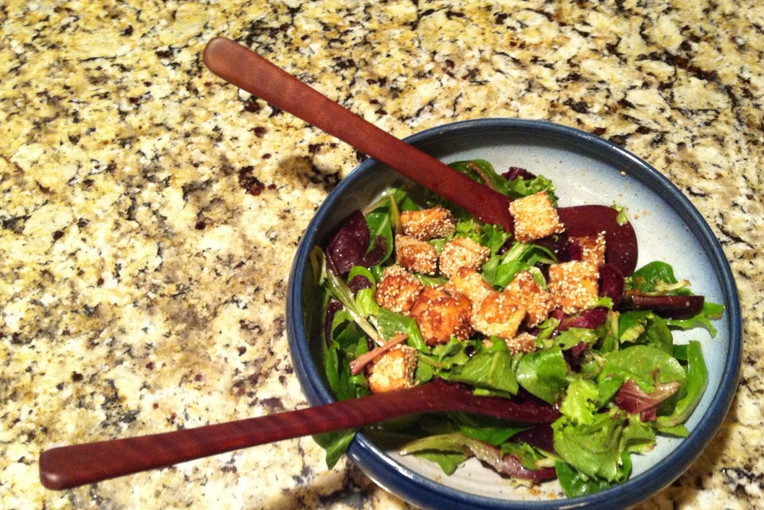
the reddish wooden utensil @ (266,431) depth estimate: 484 millimetres
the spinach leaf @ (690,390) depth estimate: 563 millimetres
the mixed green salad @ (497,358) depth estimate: 553 millimetres
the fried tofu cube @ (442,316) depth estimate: 576 millimetres
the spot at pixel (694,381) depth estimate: 564 millimetres
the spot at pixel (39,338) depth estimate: 663 millimetres
